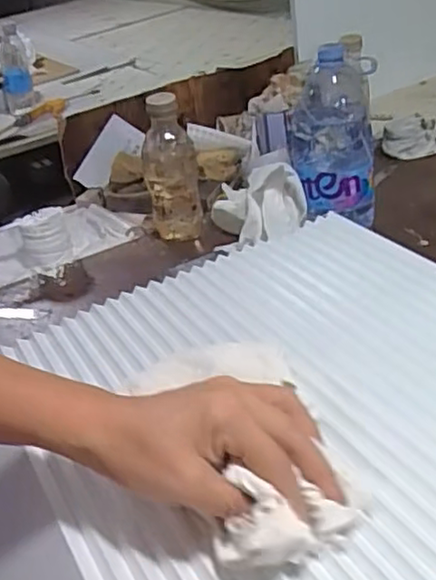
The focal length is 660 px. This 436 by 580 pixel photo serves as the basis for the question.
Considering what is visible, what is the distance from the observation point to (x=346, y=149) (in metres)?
0.854

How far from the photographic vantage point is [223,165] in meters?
1.162

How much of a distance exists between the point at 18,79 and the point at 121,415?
1728mm

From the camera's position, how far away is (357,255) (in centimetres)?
65.4

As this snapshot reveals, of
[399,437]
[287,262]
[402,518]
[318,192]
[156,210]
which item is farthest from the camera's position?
[156,210]

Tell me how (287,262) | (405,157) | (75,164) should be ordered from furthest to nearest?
1. (75,164)
2. (405,157)
3. (287,262)

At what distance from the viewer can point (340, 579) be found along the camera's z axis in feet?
1.218

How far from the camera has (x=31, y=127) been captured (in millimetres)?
1693

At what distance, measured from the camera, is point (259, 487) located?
1.191 ft

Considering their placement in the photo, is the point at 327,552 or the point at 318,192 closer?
the point at 327,552

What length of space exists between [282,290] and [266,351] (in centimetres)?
15.8

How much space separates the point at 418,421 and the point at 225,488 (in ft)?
0.519

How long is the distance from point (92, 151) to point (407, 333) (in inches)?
33.63

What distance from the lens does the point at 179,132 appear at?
2.989 feet

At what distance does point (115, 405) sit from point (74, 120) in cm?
94.0

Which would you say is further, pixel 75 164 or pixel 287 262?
pixel 75 164

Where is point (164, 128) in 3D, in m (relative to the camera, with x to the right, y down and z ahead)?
(-0.074, -0.225, 0.893)

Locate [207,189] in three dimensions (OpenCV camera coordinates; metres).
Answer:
(-0.020, -0.178, 1.147)

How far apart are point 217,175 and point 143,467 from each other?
853 mm

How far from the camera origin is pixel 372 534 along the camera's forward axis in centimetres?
38.7

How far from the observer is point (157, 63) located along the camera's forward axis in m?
2.316

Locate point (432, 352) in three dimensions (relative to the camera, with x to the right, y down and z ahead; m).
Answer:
(0.161, 0.046, 0.505)

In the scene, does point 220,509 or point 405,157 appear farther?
point 405,157
